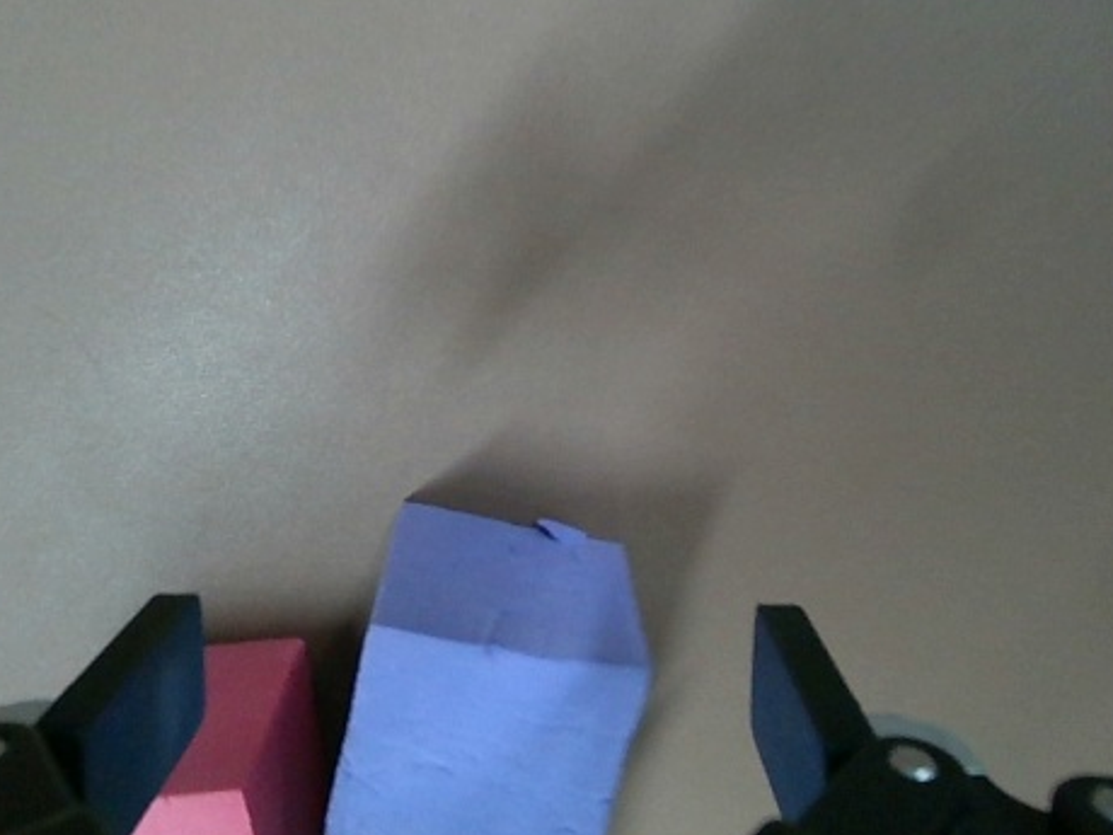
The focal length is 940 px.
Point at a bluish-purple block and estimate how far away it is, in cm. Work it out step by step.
Location: (494, 710)
Opposite edges: (360, 666), (640, 723)
Span in the image = √((640 − 360)² + (723 − 666)²) = 286 px
Actual span ≈ 6.2 cm
Depth = focal length × actual span ÷ span in the image = 940 × 6.2 ÷ 286 = 20.4 cm
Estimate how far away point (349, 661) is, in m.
0.27
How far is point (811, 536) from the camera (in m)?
0.26
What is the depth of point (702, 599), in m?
0.26
